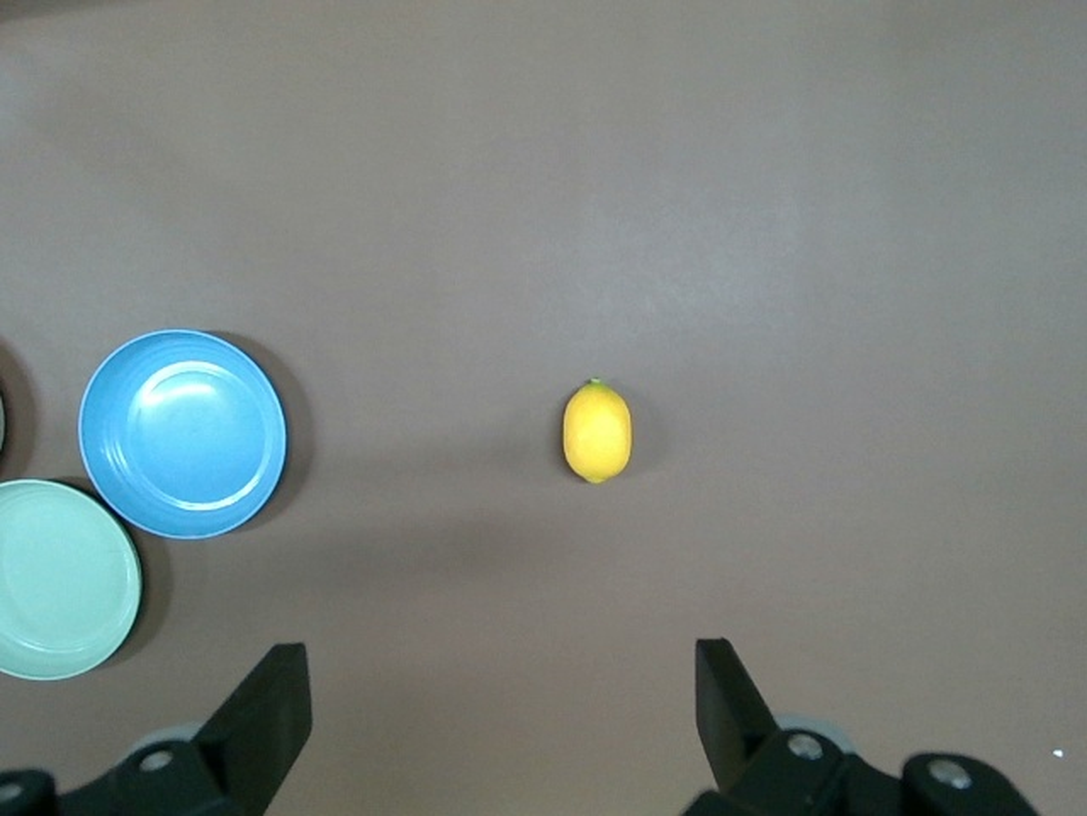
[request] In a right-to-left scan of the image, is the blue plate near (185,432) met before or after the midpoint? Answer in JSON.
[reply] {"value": "after"}
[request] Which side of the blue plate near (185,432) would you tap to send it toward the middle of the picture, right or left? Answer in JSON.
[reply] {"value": "left"}
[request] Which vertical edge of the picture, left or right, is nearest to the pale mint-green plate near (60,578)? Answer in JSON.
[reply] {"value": "left"}
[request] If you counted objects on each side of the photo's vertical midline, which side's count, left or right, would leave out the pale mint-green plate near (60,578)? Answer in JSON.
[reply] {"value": "right"}
